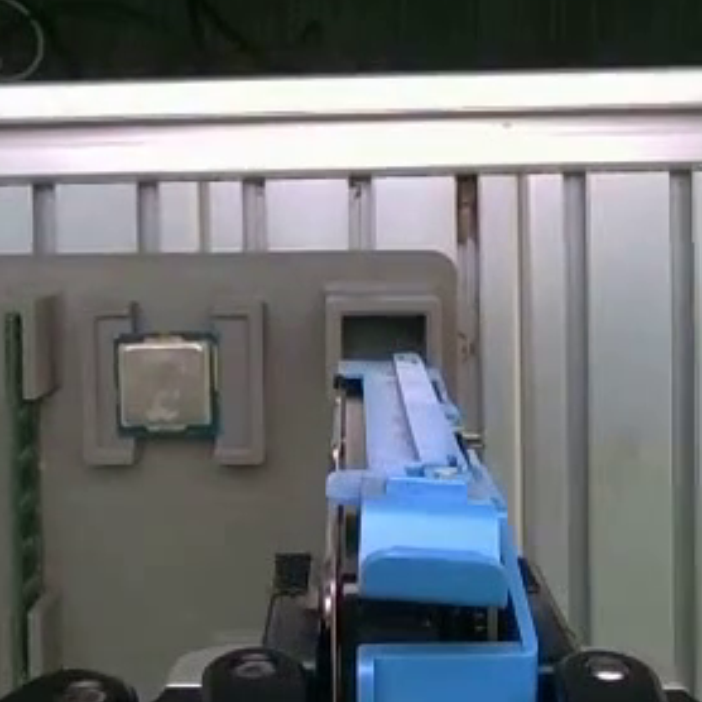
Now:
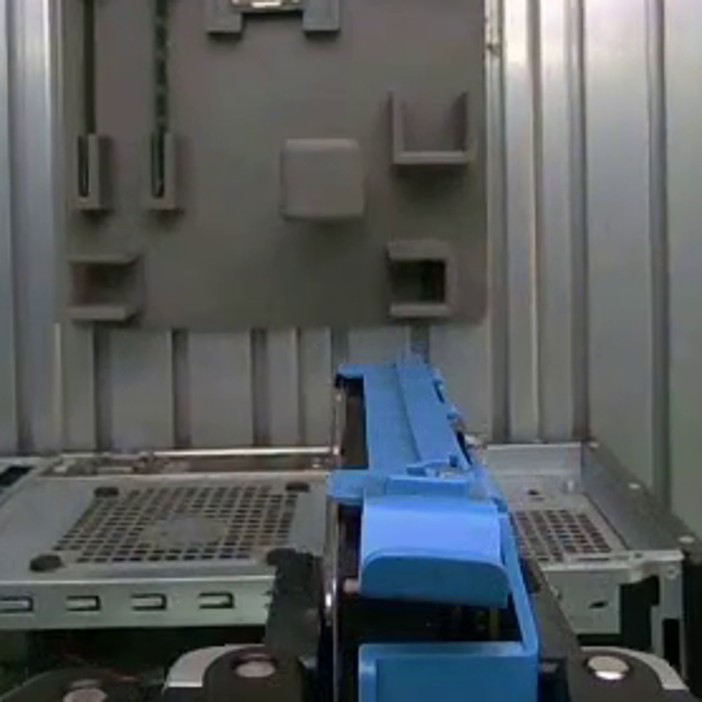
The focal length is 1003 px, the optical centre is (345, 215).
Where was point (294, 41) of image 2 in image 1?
[203, 476]
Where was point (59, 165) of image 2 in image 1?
out of view
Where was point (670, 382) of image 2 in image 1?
out of view
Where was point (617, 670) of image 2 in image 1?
on the gripper
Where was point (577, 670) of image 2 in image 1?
on the gripper
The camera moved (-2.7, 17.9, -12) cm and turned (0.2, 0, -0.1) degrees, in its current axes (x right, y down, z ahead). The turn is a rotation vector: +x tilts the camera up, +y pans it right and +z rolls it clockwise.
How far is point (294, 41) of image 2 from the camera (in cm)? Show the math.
Match in image 1: (203, 476)
Lens distortion: small
Without the rotation = (203, 476) rotated by (-0.2, 0, 0.1) degrees = (202, 479)
Shift in y = 479 - 41 = 438 px
Pixels from centre = 479 - 215 = 264 px
Depth = (focal length * move down - pixels from centre * move ahead) / shift = (1003 * 17.9 - 264 * (-12)) / 438 = (17953.7 - (-3168)) / 438 = 21121.7 / 438 = 48.2 cm
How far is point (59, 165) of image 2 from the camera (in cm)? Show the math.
Match in image 1: out of view, so can't triangulate
Estimated depth: about 49.9 cm
